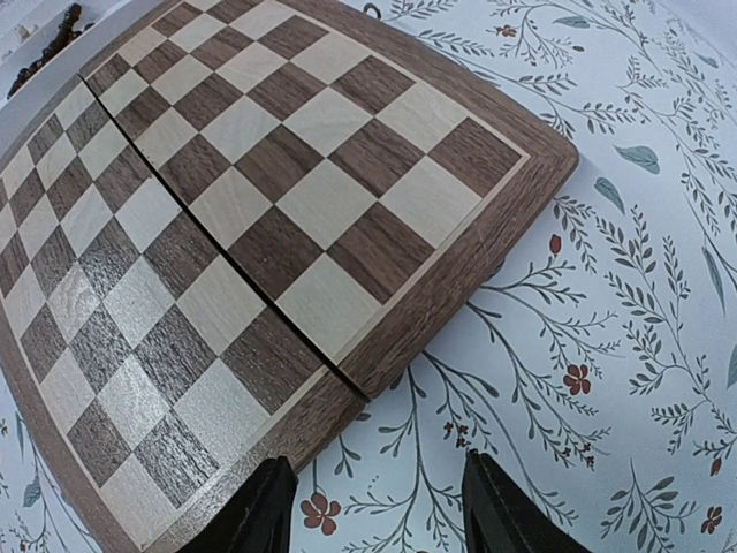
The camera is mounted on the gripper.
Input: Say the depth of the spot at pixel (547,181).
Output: 15.4 centimeters
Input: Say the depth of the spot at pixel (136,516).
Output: 12.3 centimeters
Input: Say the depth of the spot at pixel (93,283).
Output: 15.2 centimeters
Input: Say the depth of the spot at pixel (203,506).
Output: 12.5 centimeters
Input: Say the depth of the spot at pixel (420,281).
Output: 14.4 centimeters
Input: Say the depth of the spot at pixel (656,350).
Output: 15.4 centimeters
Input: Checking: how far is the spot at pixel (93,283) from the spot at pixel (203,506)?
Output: 11.1 centimeters
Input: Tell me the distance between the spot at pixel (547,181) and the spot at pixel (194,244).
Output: 15.3 centimeters
